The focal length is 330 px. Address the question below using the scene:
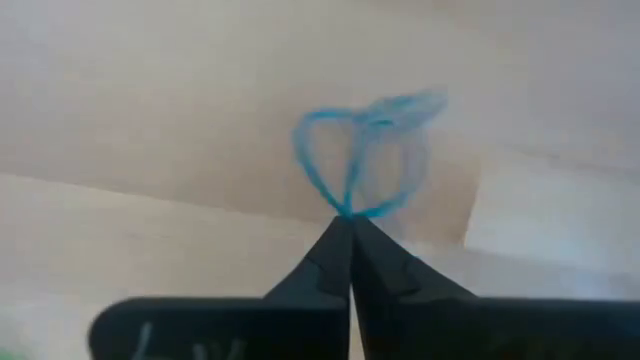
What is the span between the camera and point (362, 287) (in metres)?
0.09

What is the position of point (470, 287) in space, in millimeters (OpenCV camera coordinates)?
(68, 48, 145)

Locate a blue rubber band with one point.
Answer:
(361, 155)

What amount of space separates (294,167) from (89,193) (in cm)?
8.0

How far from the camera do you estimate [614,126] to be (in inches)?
5.37

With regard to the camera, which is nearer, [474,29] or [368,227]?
[368,227]

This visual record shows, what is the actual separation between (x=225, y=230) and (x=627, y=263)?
7.15 inches

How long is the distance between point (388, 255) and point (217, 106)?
0.281ft

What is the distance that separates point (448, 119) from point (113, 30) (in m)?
0.13

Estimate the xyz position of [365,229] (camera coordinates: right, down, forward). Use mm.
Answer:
(13, 14, 91)

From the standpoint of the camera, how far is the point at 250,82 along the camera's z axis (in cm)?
12.3

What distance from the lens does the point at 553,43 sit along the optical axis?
12.8 cm

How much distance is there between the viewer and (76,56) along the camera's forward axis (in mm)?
116

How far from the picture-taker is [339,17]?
0.397ft

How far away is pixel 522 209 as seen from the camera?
14.0 cm

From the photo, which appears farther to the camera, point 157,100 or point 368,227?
point 157,100

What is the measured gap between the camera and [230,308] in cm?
3.4
